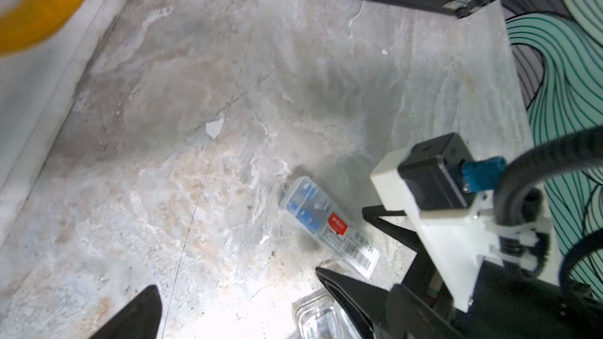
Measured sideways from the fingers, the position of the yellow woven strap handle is 4.5 inches to the left.
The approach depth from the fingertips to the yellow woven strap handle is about 2.6 inches.
